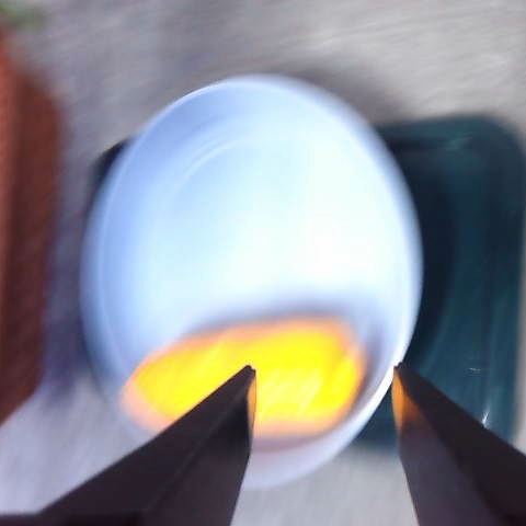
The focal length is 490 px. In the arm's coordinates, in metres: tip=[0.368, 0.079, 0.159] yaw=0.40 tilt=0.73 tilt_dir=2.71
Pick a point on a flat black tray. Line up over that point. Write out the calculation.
Flat black tray: at (468, 275)
Going straight down, the gripper lands at: (456, 360)
Offset right in the image ~ 0.007 m
Offset up in the image ~ 0.039 m
Image right, in the arm's axes = (cos(yaw), sin(yaw)) = (cos(0.40), sin(0.40)) = (0.921, 0.389)
Image up, in the arm's axes = (-sin(yaw), cos(yaw)) = (-0.389, 0.921)
Move = offset right * image right + offset up * image up = 0.007 * (0.921, 0.389) + 0.039 * (-0.389, 0.921) = (-0.009, 0.039) m
Goal = tip + move = (0.368, 0.079) + (-0.009, 0.039) = (0.359, 0.118) m
Length of the move = sqrt((-0.009)**2 + 0.039**2) = 0.040 m
Lined up already (within 0.02 m)? 0.040 >= 0.02, so no
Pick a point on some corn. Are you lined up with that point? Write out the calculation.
Corn: at (293, 370)
Going straight down, the gripper lands at: (456, 360)
Offset right in the image ~ -0.055 m
Offset up in the image ~ -0.004 m
Image right, in the arm's axes = (cos(yaw), sin(yaw)) = (cos(0.40), sin(0.40)) = (0.921, 0.389)
Image up, in the arm's axes = (-sin(yaw), cos(yaw)) = (-0.389, 0.921)
Move = offset right * image right + offset up * image up = -0.055 * (0.921, 0.389) + (-0.004) * (-0.389, 0.921) = (-0.049, -0.025) m
Goal = tip + move = (0.368, 0.079) + (-0.049, -0.025) = (0.319, 0.054) m
Length of the move = sqrt((-0.049)**2 + (-0.025)**2) = 0.055 m
Lined up (within 0.02 m)? 0.055 >= 0.02, so no
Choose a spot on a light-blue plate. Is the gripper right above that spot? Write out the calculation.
Light-blue plate: at (250, 197)
Going straight down, the gripper lands at: (456, 360)
Offset right in the image ~ -0.109 m
Offset up in the image ~ 0.086 m
Image right, in the arm's axes = (cos(yaw), sin(yaw)) = (cos(0.40), sin(0.40)) = (0.921, 0.389)
Image up, in the arm's axes = (-sin(yaw), cos(yaw)) = (-0.389, 0.921)
Move = offset right * image right + offset up * image up = -0.109 * (0.921, 0.389) + 0.086 * (-0.389, 0.921) = (-0.134, 0.037) m
Goal = tip + move = (0.368, 0.079) + (-0.134, 0.037) = (0.234, 0.116) m
Length of the move = sqrt((-0.134)**2 + 0.037**2) = 0.139 m
Lined up (within 0.02 m)? 0.139 >= 0.02, so no
